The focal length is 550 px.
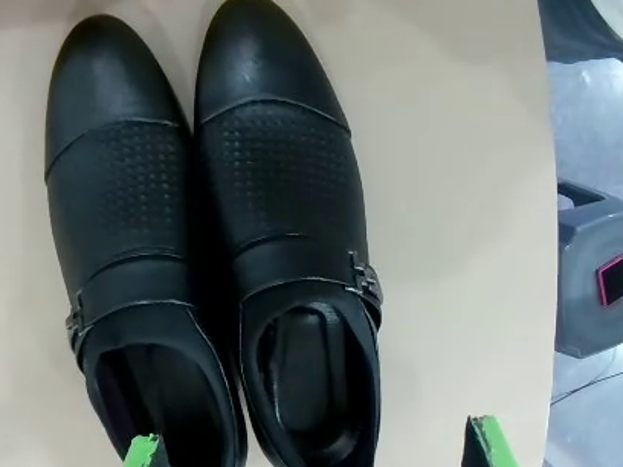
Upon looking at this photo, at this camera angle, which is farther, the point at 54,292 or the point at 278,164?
the point at 54,292

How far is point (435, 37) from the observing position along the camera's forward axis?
0.331m

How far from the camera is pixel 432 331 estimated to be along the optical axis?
359mm

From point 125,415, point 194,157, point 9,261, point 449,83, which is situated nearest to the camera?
point 125,415

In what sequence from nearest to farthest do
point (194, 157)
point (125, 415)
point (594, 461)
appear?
point (125, 415)
point (194, 157)
point (594, 461)

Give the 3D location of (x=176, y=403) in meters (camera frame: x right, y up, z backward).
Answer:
(-0.064, -0.081, -0.250)

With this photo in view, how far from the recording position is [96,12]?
0.294 meters

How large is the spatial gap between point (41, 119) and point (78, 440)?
0.690 feet

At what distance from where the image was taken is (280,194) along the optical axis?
0.264 metres

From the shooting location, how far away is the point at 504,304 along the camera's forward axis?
0.366 metres

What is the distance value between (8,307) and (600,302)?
0.961 m

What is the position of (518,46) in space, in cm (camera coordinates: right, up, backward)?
(14.0, 12.6, -34.1)

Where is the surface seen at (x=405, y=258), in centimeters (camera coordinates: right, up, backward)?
(6.0, -1.6, -34.8)

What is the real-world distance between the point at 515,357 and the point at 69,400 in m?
0.310

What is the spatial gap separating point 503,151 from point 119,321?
0.260 meters

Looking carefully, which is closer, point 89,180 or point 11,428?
point 89,180

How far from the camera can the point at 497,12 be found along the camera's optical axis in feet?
1.099

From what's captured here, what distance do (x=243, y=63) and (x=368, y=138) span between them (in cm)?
9.4

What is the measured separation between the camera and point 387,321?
35.2 centimetres

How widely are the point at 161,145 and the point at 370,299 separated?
0.128m

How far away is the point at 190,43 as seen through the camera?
307 mm

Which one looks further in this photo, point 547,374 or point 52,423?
point 547,374

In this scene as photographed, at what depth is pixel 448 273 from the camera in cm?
35.5
